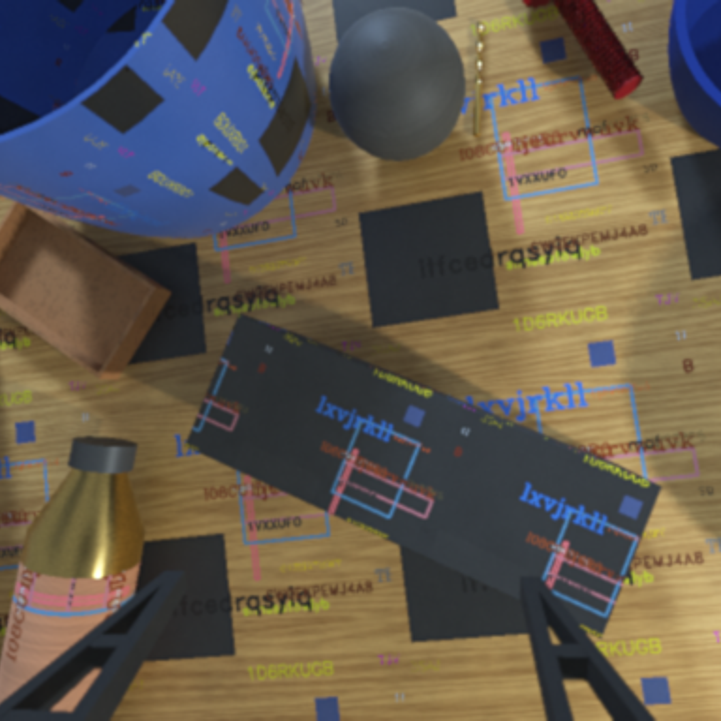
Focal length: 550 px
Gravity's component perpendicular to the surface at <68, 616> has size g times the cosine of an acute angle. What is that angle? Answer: ~33°
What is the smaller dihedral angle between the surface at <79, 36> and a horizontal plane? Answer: ~77°
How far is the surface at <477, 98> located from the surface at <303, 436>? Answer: ~201 millimeters
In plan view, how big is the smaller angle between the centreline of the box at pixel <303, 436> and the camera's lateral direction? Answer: ~23°
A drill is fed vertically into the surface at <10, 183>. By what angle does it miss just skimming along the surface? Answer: ~0°
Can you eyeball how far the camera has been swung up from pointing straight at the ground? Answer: ~14°
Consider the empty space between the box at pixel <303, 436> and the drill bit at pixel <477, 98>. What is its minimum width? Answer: ~133 millimeters
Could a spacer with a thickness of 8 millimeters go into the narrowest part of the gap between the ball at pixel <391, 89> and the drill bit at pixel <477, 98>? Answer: yes
